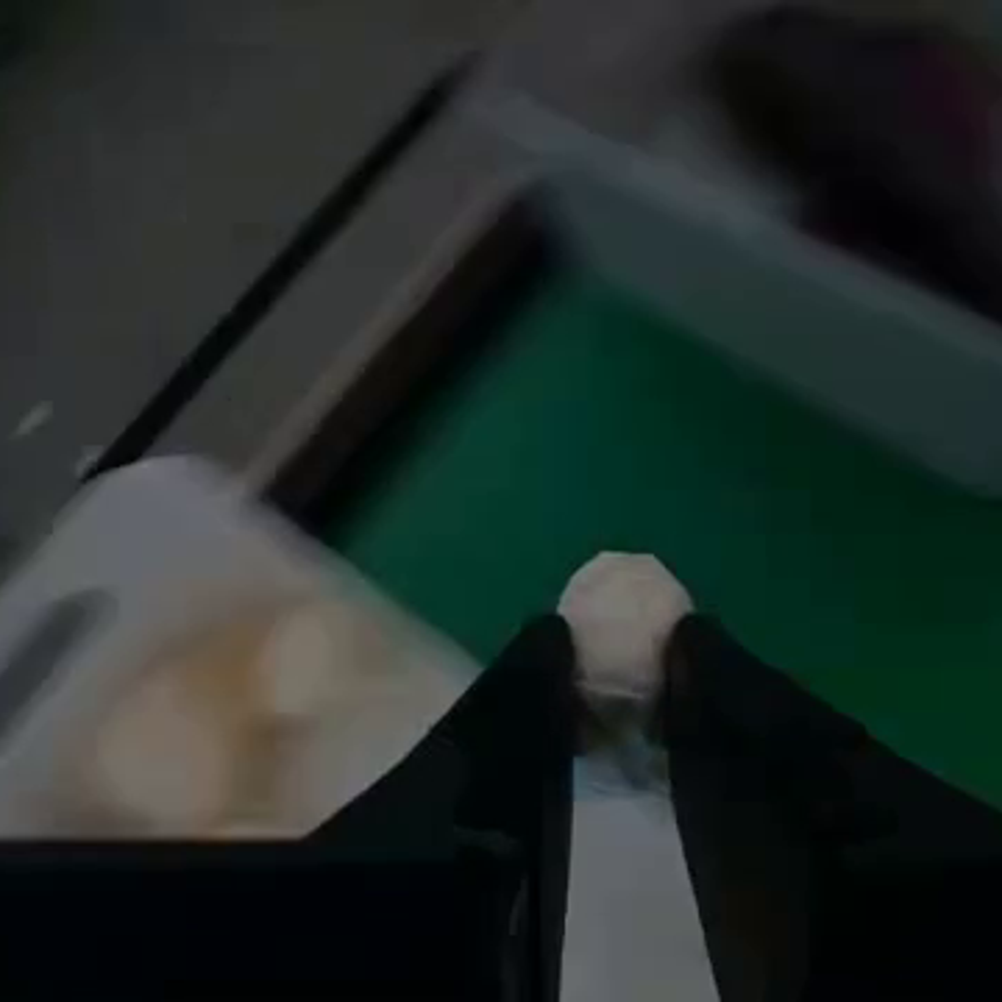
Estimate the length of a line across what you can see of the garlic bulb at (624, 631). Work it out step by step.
Actual span ≈ 1.4 cm
Endpoints: (557, 604), (662, 647)
Span in the image = sqrt((662 - 557)^2 + (647 - 604)^2) = 113 px
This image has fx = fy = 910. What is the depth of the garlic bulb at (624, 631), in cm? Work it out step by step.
Distance from the camera = focal length * actual span / span in the image = 910 * 1.4 / 113 = 11.3 cm
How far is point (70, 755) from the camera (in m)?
0.25
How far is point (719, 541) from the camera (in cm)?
26.2
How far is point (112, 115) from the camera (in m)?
1.88
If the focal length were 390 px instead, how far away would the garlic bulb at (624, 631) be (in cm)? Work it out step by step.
Distance from the camera = focal length * actual span / span in the image = 390 * 1.4 / 113 = 4.8 cm
